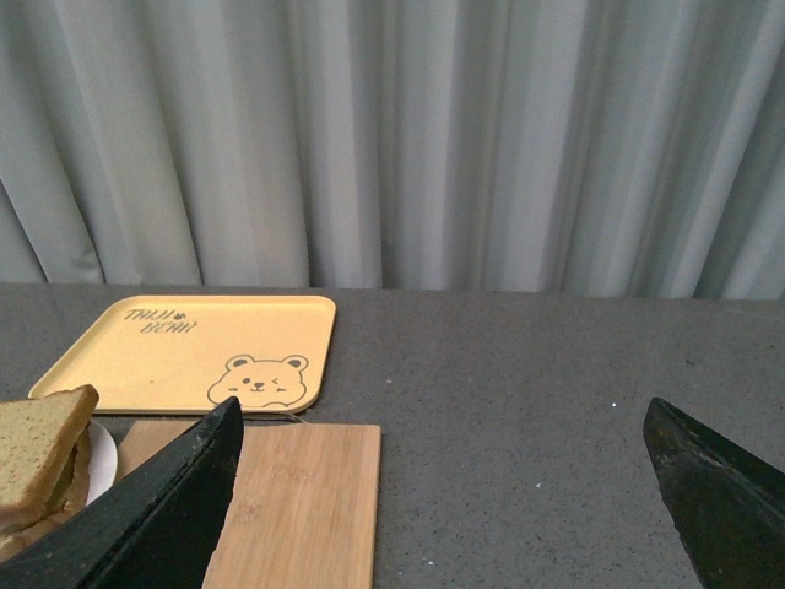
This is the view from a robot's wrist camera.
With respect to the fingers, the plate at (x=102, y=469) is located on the left.
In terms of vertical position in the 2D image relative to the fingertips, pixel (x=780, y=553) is further down.
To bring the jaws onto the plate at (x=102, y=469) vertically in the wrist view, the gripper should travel 25.1 centimetres down.
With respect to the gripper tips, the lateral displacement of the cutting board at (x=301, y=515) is 8.0 centimetres left.
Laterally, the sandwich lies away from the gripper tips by 26.9 centimetres left.
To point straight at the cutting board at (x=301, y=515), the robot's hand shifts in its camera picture down.
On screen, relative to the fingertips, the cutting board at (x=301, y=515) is lower.
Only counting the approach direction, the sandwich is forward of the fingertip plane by 18.4 centimetres.
